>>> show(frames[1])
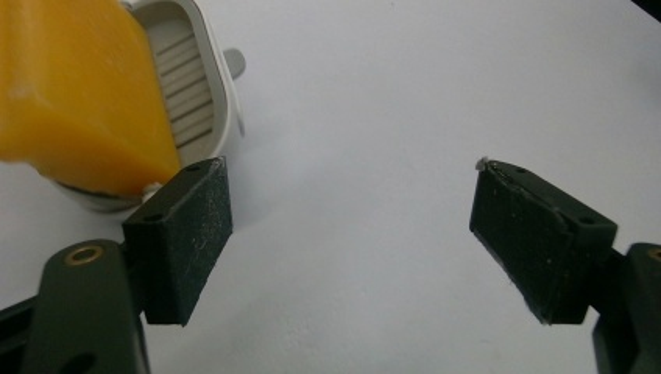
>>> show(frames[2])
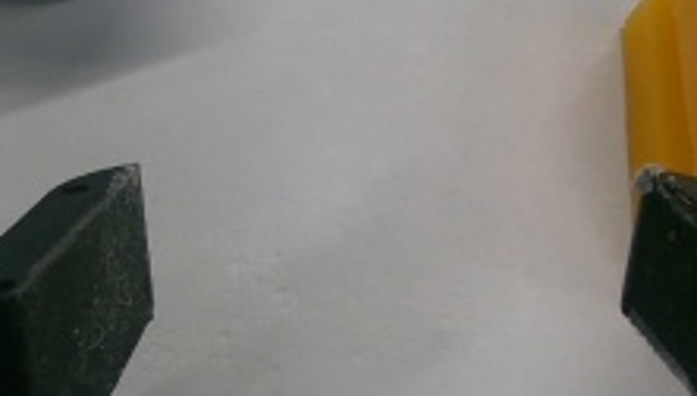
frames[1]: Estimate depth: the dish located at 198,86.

About 7.3 inches.

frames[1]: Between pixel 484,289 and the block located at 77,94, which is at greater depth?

It would be pixel 484,289.

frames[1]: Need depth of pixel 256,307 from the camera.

Pixel 256,307 sits about 6.8 inches away.

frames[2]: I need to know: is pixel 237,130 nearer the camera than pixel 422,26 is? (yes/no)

Yes.

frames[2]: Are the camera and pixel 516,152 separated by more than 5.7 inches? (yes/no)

Yes.

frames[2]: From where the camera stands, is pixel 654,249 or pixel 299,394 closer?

The nearer one is pixel 654,249.

